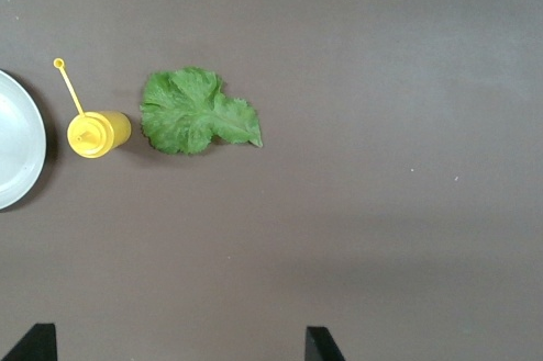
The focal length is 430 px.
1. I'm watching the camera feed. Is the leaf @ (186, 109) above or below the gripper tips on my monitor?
Above
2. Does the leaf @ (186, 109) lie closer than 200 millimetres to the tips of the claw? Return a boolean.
False
